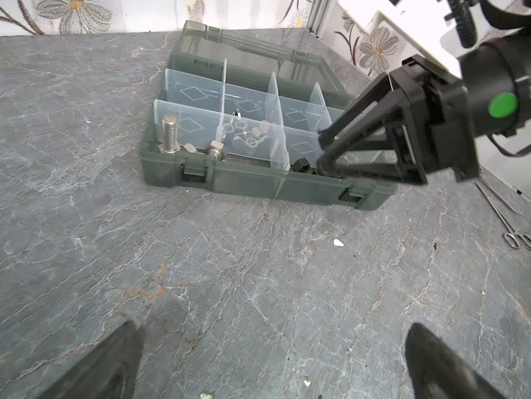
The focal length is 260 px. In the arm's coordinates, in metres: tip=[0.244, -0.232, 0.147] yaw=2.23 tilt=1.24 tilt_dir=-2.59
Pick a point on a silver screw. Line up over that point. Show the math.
Silver screw: pixel (171, 133)
Spot straight below the gripper: (217, 390)
Error right in the image ≈ -0.081 m
Error up in the image ≈ 0.199 m
Image right, in the arm's axes = (cos(yaw), sin(yaw)) = (cos(2.23), sin(2.23)) = (-0.612, 0.790)
Image up, in the arm's axes = (-sin(yaw), cos(yaw)) = (-0.790, -0.612)
Move = error right * image right + error up * image up = -0.081 * (-0.612, 0.790) + 0.199 * (-0.790, -0.612) = (-0.108, -0.186) m
New position = tip + move = (0.244, -0.232) + (-0.108, -0.186) = (0.136, -0.418) m
Distance to move = sqrt((-0.108)^2 + (-0.186)^2) = 0.215 m
Lined up to begin with (within 0.02 m)? 0.215 >= 0.02, so no
